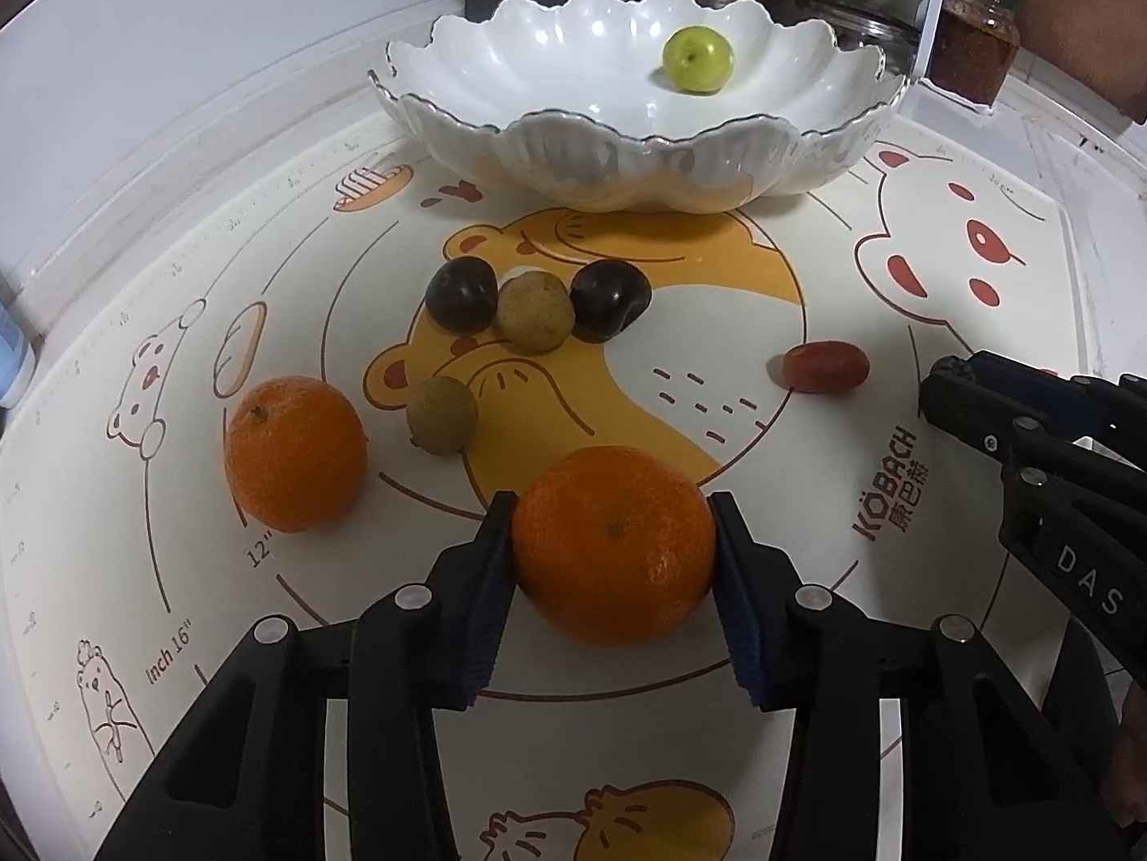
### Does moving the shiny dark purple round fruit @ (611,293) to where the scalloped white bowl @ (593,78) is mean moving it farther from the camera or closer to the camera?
Farther.

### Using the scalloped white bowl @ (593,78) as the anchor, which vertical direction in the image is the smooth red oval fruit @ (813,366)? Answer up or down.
Down.

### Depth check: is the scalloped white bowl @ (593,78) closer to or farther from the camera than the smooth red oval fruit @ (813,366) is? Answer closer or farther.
Farther.

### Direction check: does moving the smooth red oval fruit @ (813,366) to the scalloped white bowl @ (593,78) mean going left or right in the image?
Left.

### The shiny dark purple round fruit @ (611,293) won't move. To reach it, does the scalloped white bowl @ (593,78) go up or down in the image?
Down.

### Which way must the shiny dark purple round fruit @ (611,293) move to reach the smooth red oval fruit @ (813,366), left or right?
Right.

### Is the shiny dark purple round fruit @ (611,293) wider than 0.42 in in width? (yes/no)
Yes.

